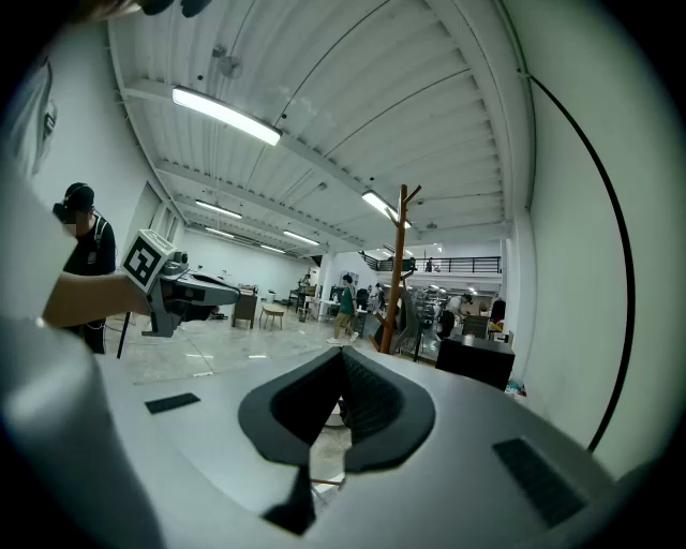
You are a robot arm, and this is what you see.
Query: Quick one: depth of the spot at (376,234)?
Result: About 4074 millimeters.
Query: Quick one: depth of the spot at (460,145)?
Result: About 1154 millimeters.
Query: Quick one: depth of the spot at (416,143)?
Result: About 1313 millimeters.
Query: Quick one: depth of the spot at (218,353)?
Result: About 1867 millimeters.
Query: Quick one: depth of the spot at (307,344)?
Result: About 3136 millimeters.
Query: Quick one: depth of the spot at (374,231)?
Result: About 3905 millimeters.
